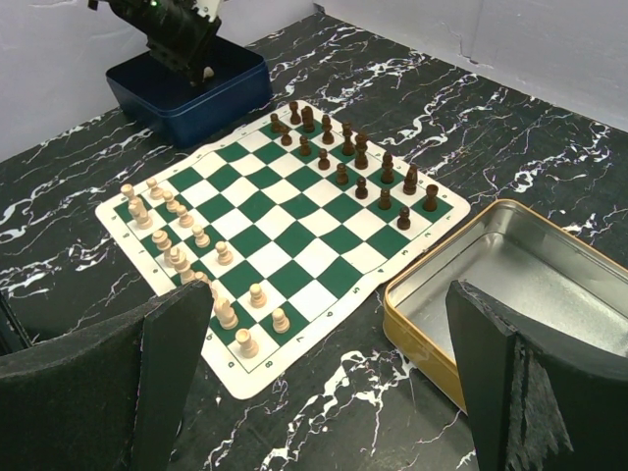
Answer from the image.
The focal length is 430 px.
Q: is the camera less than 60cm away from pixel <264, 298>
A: yes
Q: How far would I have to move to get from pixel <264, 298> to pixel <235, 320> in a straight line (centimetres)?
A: approximately 3.5cm
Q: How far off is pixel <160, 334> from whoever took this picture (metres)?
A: approximately 0.113m
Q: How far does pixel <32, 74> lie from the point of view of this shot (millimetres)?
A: approximately 653mm
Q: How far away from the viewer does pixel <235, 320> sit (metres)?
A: approximately 0.420m
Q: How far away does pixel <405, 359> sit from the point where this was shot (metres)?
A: approximately 0.382m
